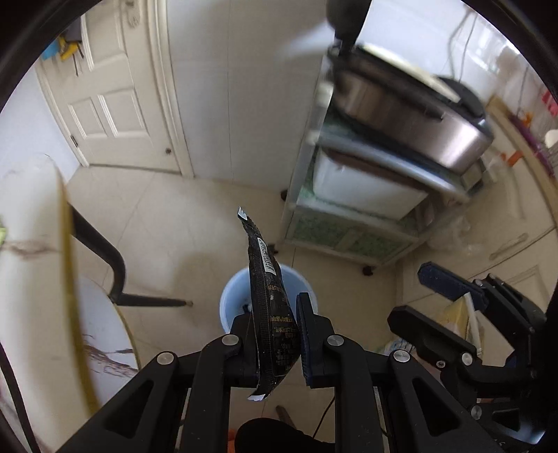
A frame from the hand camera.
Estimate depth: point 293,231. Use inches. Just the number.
29.5
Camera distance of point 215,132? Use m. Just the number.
0.802
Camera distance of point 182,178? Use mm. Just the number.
1008
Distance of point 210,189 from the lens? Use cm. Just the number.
99.4
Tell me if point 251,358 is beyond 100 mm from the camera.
no
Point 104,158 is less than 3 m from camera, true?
yes
